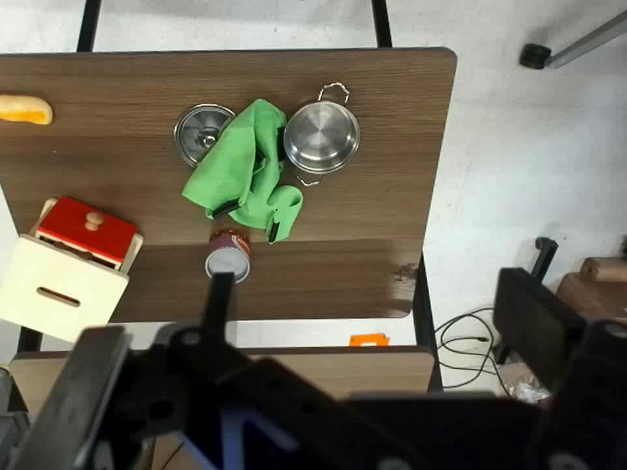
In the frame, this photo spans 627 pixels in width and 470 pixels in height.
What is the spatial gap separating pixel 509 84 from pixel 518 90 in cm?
3.2

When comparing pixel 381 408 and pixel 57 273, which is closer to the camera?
pixel 381 408

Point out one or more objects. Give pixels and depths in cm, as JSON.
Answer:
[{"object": "metal lid", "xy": [202, 132], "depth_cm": 64.1}, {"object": "metal pot", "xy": [322, 138], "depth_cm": 64.6}]

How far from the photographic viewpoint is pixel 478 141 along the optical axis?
1.353 m

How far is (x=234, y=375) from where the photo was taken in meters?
0.092

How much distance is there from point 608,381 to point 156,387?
9.4cm

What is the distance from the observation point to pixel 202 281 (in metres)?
0.775

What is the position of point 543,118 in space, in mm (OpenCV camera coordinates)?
(616, -314, 1326)

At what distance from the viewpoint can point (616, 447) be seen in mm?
75

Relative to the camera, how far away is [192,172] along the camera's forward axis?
26.41 inches

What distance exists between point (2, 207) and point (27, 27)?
21.65 inches

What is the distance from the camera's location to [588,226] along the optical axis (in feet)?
5.029

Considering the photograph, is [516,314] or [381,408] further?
[516,314]

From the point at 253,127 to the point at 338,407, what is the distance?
1.831 ft

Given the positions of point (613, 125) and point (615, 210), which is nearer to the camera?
point (613, 125)

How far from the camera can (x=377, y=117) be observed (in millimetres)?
643

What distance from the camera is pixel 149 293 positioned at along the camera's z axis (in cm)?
78.3

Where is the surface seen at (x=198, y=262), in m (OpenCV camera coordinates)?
(-0.184, 0.044, 0.756)
